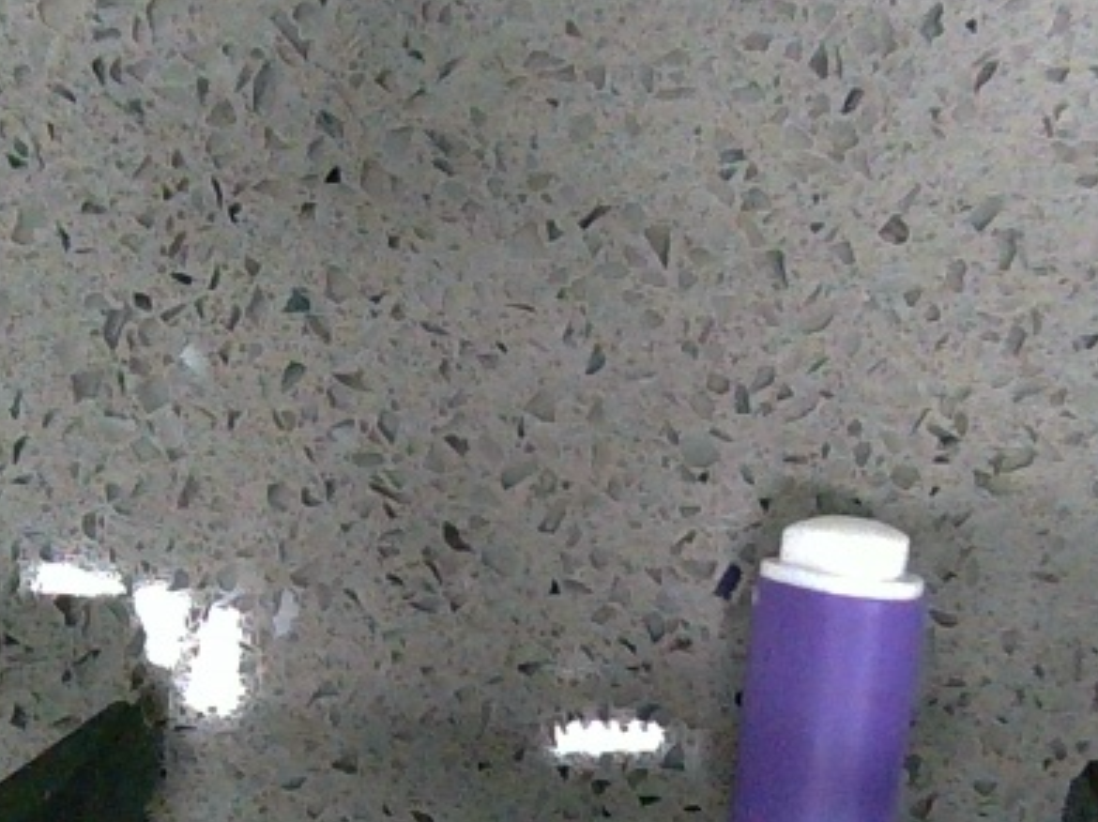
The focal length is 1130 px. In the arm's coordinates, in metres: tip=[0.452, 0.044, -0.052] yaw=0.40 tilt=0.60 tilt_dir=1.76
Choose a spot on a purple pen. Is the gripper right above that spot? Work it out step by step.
Purple pen: at (837, 606)
Where the gripper would land: (598, 760)
Gap right in the picture ≈ 0.018 m
Gap up in the picture ≈ 0.015 m
Picture right, in the arm's axes = (cos(yaw), sin(yaw)) = (cos(0.40), sin(0.40)) = (0.921, 0.389)
Picture up, in the arm's axes = (-sin(yaw), cos(yaw)) = (-0.389, 0.921)
Move = gap right * picture right + gap up * picture up = 0.018 * (0.921, 0.389) + 0.015 * (-0.389, 0.921) = (0.011, 0.021) m
Goal = tip + move = (0.452, 0.044) + (0.011, 0.021) = (0.463, 0.065) m
Length of the move = sqrt(0.011^2 + 0.021^2) = 0.024 m
Lined up (within 0.02 m)? 0.024 >= 0.02, so no
